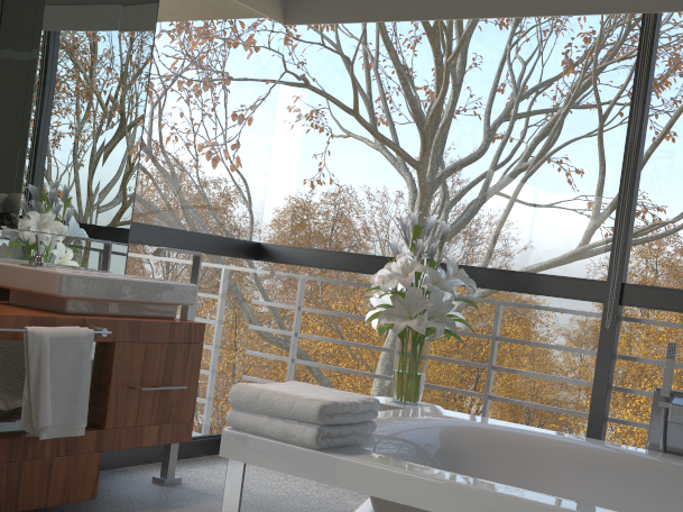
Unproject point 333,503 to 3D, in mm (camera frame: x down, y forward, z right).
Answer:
(1052, 4198, -34)

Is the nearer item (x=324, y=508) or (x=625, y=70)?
(x=324, y=508)

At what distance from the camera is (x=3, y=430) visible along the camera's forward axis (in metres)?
3.19

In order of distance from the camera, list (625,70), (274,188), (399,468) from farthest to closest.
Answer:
(274,188) > (625,70) > (399,468)

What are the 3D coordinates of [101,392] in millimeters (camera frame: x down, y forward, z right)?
(492, 3544, -867)

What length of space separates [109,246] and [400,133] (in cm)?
347

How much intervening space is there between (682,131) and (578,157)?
2.05 feet

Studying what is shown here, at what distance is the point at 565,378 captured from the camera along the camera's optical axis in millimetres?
7736

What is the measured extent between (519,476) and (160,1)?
301 inches

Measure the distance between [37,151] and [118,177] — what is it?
0.46m

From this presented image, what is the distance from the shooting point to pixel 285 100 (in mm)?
7885

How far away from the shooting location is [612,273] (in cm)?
412

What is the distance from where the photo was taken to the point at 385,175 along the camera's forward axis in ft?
23.2

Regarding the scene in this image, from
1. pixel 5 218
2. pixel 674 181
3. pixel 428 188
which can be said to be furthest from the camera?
pixel 428 188

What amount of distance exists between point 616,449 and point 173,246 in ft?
7.04

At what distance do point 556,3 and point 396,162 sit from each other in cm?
1402

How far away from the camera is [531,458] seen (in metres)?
3.43

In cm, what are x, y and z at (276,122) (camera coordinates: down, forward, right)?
(-104, 786, -51)

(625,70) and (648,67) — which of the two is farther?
(625,70)

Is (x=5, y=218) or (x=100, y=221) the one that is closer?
(x=5, y=218)

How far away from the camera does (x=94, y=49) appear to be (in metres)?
3.92

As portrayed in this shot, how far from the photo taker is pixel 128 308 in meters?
3.73

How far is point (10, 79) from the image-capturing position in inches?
148
